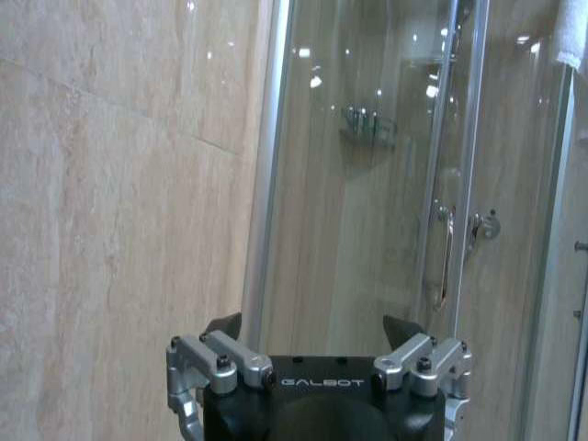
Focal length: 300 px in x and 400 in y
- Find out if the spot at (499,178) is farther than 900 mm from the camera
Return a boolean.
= True
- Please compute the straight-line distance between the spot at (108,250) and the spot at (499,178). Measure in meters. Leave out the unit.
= 1.435
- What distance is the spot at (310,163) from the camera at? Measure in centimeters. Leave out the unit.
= 69.7
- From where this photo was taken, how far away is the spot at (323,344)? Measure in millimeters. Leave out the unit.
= 668
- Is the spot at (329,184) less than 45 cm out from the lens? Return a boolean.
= False
